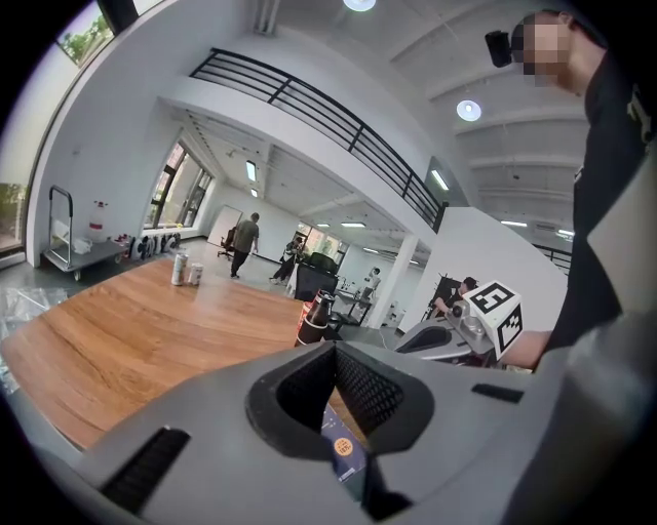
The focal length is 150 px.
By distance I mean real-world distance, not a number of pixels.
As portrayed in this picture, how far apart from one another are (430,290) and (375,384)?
13.236 feet

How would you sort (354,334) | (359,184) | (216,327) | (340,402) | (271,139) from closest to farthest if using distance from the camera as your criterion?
(340,402) → (216,327) → (271,139) → (359,184) → (354,334)

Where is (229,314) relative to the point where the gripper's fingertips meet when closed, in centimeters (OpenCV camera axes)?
(-44.7, 15.9, 46.9)

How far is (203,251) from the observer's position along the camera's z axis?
399.3 cm

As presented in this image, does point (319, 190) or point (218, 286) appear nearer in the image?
point (218, 286)

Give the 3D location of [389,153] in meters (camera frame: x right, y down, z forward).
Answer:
(1.191, -2.311, 2.689)

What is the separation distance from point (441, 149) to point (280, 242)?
6.105m

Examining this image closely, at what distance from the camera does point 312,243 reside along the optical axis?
5.509m

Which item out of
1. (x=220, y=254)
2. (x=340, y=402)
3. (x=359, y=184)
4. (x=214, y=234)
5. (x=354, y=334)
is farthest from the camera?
(x=214, y=234)

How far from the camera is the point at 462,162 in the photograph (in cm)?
360.6

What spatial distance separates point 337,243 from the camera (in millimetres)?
5851

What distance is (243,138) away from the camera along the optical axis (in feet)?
7.449

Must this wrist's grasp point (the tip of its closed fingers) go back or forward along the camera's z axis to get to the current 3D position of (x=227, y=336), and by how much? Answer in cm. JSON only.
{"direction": "forward", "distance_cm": 34.2}

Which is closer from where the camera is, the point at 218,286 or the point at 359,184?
the point at 218,286

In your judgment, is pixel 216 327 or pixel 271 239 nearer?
pixel 216 327

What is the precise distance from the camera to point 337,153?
2105 mm

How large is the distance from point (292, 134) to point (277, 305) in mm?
2271

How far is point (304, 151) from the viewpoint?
190.2 centimetres

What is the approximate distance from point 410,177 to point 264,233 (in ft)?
16.726

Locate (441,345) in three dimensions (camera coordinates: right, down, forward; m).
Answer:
(0.153, 0.112, 0.174)

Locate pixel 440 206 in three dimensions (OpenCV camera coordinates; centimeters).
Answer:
(303.3, -162.6, 365.0)

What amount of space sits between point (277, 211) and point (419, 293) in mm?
5415

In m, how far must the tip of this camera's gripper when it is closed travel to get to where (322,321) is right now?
0.453

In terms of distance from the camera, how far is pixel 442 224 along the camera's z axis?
355.0cm

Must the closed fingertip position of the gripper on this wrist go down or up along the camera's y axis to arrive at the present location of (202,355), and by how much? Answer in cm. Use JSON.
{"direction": "down", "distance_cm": 20.3}

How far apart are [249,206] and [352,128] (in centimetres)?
479.1

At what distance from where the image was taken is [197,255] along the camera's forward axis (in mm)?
3454
